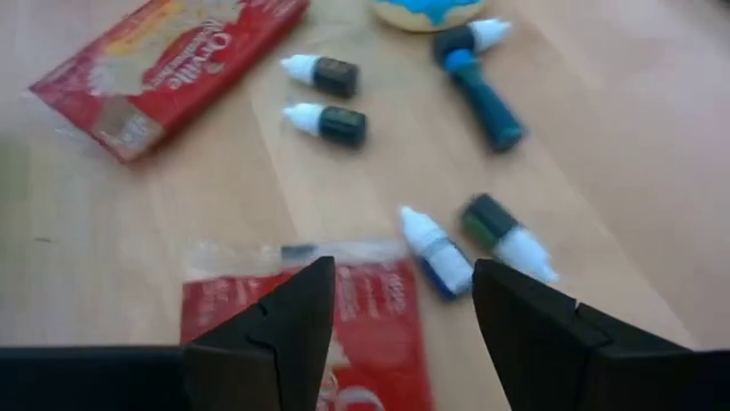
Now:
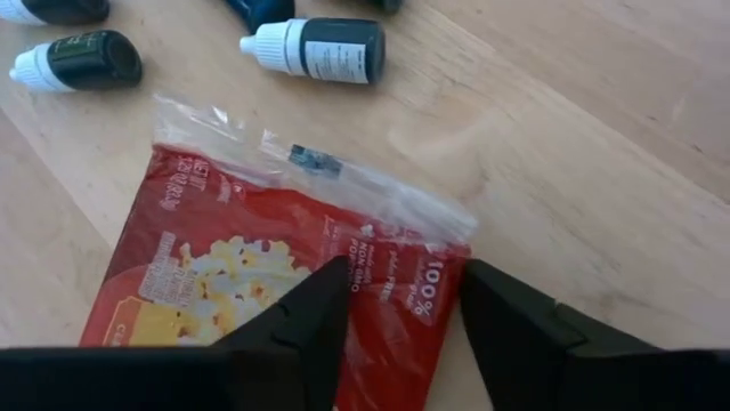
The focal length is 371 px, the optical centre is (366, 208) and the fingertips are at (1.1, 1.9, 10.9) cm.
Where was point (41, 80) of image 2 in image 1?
[307, 125]
